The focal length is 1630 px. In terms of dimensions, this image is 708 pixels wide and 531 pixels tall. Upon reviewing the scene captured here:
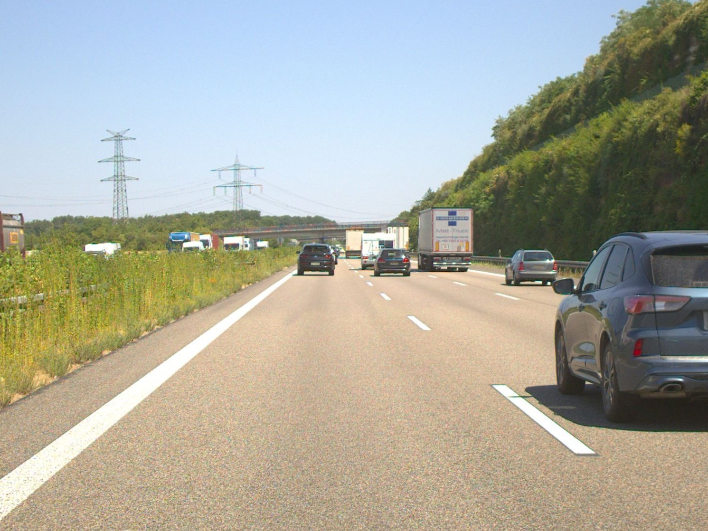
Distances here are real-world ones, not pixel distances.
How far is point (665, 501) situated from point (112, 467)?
3788mm

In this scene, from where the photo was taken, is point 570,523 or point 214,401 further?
point 214,401

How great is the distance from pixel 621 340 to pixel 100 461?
16.0ft

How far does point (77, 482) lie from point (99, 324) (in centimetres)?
1472

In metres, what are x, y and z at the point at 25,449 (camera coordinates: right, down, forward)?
(-2.44, 1.36, 12.07)

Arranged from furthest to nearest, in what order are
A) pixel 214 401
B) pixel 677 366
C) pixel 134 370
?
pixel 134 370
pixel 214 401
pixel 677 366

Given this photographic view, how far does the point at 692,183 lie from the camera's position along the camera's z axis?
75.9 meters

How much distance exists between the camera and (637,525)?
895 cm

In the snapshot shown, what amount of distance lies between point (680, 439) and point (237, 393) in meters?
5.62

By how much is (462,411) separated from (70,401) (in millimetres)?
3783

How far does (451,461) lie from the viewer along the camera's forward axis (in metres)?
11.7

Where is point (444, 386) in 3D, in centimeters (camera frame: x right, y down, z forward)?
(99, 131, 1773)

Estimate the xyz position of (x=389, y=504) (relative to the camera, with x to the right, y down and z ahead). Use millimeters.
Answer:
(207, 1406, 9648)

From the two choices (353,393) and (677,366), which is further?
(353,393)

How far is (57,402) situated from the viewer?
15.6 metres

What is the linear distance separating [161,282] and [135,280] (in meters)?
1.05

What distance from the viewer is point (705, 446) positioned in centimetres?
1252

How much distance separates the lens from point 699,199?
75.0 meters

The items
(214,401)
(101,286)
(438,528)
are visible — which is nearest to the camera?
(438,528)

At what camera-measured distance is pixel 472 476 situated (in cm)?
1096

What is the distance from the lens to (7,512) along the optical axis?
924 centimetres

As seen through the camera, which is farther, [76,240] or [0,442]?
[76,240]

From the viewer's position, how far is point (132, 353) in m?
22.7
